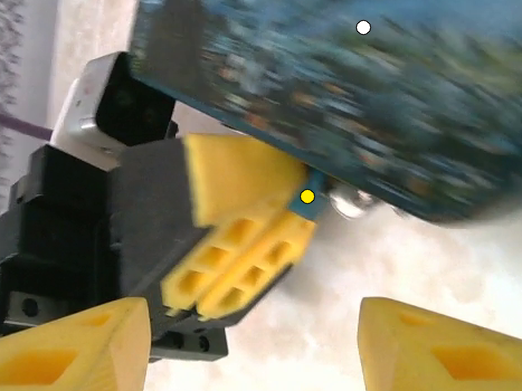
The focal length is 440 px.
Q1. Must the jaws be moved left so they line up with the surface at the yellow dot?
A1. nope

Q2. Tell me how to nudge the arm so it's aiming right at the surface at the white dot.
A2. right 2.5 cm and up 5.5 cm

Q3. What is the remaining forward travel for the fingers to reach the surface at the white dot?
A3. 3.3 cm

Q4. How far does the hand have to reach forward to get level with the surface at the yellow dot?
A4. 5.4 cm

